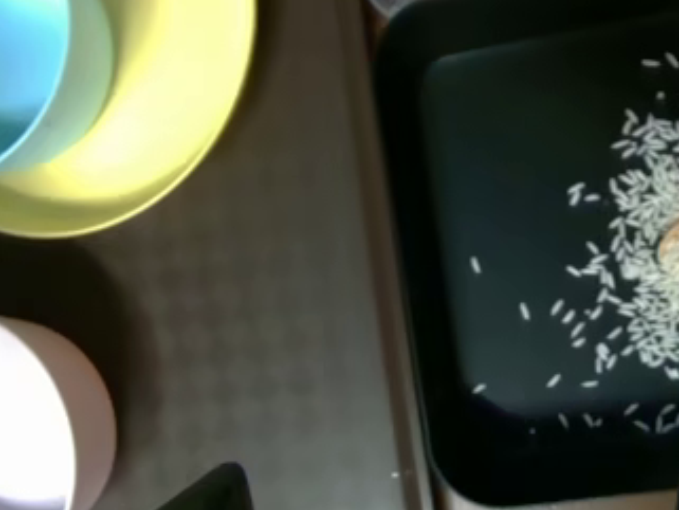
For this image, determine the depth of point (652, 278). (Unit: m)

0.258

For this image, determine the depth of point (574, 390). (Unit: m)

0.269

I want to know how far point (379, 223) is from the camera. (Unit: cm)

29.1

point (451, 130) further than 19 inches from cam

No

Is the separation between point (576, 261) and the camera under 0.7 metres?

Yes

